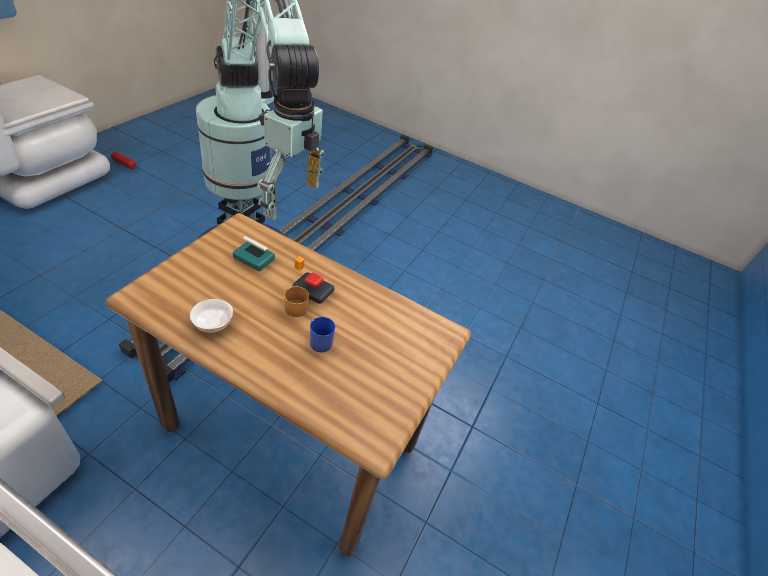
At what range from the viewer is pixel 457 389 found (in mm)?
2368

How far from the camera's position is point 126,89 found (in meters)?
3.55

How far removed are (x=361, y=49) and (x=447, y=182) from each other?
1342 millimetres

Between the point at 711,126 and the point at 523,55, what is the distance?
1301 millimetres

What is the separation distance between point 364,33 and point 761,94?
108.31 inches

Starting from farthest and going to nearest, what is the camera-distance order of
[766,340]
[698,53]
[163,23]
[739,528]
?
[163,23] → [698,53] → [766,340] → [739,528]

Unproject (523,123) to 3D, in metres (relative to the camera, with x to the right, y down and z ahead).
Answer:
(1.056, -1.245, 3.648)

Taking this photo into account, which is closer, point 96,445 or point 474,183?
point 96,445

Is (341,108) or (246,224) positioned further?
(341,108)

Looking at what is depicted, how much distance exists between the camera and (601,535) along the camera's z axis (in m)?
1.96

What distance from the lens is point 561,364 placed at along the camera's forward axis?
258.7 cm

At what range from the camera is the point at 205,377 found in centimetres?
220.3

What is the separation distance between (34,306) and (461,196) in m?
2.73

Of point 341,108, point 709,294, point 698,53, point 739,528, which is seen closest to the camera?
point 739,528

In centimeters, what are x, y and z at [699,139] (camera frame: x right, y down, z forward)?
(206.1, -97.0, 314.8)

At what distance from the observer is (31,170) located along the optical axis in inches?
106.20

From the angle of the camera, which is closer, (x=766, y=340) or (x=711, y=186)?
(x=766, y=340)

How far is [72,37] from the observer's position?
120.57 inches

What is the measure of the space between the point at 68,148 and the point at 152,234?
687 mm

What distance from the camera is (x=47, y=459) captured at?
64.41 inches

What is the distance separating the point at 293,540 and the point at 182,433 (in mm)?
640

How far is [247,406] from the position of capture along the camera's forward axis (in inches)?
83.92

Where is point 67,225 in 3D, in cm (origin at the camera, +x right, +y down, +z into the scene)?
(-181.9, -35.9, 277.0)
